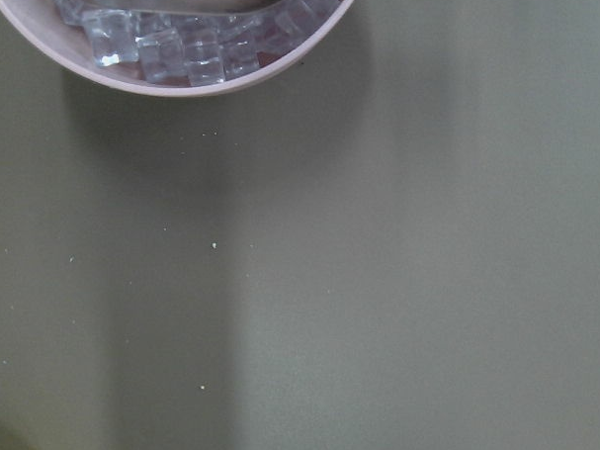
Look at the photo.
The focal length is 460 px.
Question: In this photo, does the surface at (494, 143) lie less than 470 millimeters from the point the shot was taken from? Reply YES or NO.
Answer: YES

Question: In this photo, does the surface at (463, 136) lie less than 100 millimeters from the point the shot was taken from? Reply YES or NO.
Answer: NO

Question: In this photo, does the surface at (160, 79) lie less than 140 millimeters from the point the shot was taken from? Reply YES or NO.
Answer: NO

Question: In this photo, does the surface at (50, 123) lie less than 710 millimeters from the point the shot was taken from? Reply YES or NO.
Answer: YES

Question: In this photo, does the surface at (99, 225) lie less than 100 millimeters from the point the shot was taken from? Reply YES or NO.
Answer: NO

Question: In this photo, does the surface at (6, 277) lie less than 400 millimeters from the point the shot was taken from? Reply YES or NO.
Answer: YES

